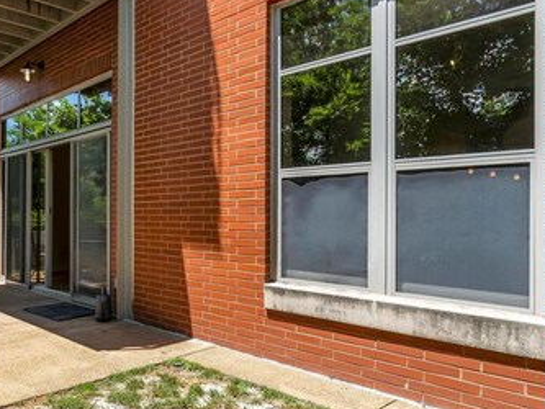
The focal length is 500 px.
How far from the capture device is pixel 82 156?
7072 millimetres

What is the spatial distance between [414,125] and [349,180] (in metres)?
0.67

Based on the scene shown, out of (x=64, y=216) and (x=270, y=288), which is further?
(x=64, y=216)

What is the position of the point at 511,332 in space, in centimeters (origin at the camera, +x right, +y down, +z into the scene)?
(146, 80, 344)

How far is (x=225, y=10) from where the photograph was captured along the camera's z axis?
200 inches

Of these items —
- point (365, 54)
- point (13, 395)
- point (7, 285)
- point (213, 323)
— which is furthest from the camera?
point (7, 285)

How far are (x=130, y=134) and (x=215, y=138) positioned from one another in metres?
1.54

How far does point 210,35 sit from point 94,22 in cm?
252

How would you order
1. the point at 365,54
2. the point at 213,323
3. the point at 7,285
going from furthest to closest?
1. the point at 7,285
2. the point at 213,323
3. the point at 365,54

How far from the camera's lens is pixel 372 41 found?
13.8 ft

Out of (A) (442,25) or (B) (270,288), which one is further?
(B) (270,288)

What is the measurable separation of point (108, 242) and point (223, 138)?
2457 mm

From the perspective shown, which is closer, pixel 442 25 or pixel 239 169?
pixel 442 25

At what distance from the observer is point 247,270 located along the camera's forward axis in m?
4.89

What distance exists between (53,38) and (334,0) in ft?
16.7

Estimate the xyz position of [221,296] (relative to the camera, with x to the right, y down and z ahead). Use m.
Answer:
(-0.54, 0.95, 5.12)

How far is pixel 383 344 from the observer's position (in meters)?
4.06

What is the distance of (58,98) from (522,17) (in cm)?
641

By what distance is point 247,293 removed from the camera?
4.89 meters

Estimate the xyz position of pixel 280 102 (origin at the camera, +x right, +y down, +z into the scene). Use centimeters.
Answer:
(5, -97, 481)

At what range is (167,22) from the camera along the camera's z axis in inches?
223

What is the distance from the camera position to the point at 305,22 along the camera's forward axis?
15.4 ft

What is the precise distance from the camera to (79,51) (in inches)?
274
